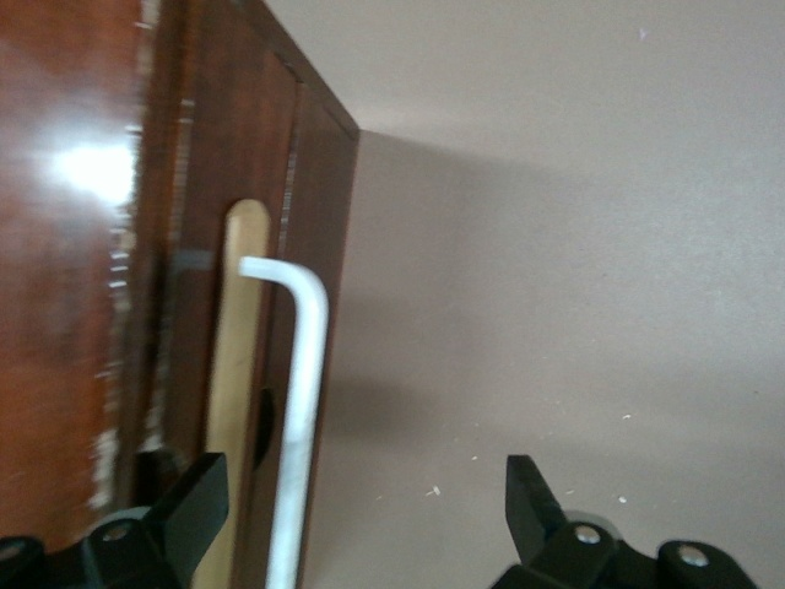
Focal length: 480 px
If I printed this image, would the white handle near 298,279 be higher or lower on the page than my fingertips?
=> Higher
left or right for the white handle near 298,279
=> Left
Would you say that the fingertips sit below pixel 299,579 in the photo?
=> No
